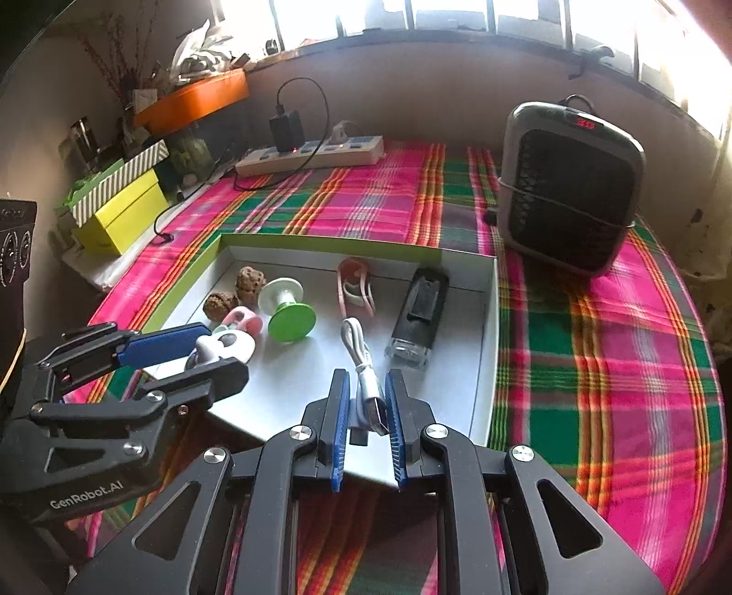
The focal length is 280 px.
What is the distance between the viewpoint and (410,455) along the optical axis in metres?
0.07

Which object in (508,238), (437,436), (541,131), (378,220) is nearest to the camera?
(437,436)

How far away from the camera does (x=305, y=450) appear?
0.07m

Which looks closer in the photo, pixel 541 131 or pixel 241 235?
pixel 541 131

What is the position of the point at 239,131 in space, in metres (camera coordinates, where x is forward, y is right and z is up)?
(0.498, -0.280, 0.395)

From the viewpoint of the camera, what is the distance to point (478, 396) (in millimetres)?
146

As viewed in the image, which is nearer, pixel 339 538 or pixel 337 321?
pixel 339 538

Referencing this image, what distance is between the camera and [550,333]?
0.17 m

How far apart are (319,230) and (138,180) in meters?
0.39

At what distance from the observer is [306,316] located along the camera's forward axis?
0.18 meters

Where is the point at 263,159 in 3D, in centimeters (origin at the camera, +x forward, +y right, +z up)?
(40.5, -16.8, 24.6)

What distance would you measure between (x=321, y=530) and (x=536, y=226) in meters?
0.25

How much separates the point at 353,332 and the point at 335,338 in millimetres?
56

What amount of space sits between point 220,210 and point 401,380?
0.37m

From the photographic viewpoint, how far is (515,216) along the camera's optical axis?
0.19 meters

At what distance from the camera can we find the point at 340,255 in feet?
0.70

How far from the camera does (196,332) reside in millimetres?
142

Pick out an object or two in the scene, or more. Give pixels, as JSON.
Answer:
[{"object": "coiled white USB cable", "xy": [361, 361]}, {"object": "shallow green-rimmed white cardboard tray", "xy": [489, 320]}]
